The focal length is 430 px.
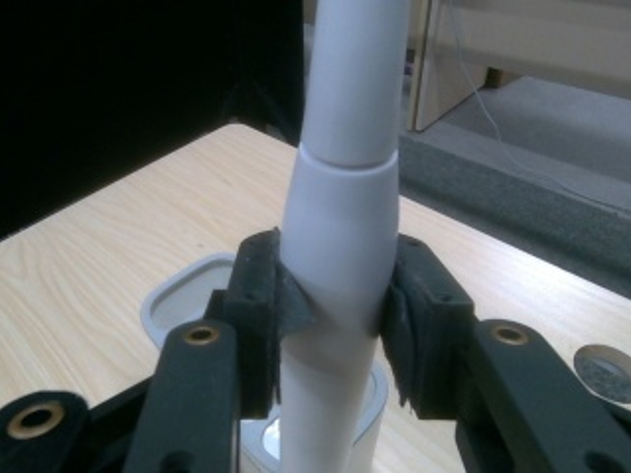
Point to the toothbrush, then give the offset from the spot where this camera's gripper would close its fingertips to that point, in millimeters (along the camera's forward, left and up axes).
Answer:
(344, 245), offset (-30, -4, 7)

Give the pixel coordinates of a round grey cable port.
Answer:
[608, 367]

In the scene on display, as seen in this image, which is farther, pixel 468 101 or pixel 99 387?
pixel 468 101

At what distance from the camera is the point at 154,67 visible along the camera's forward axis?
1109 mm

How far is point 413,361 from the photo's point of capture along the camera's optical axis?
0.262ft

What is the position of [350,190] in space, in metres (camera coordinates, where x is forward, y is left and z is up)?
(0.078, -0.006, 0.008)

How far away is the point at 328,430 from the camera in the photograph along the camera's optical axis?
127 mm

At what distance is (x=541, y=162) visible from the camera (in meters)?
1.69

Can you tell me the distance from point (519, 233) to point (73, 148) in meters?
1.33

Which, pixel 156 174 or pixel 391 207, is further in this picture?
pixel 156 174

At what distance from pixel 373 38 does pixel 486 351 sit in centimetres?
5.1

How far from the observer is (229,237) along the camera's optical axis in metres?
0.47

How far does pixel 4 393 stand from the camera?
33.2cm

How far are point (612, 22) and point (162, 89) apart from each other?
50.65 inches

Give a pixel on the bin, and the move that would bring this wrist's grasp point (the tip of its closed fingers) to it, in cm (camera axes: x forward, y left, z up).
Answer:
(188, 300), offset (16.4, 8.6, -3.4)

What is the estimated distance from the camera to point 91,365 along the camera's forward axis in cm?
35.0

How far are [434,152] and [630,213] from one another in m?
0.68

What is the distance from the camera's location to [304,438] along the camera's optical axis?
13.3 cm

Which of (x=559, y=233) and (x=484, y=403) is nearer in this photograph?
(x=484, y=403)

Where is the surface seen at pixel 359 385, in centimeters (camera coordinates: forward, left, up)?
(11.6, -1.2, -4.0)
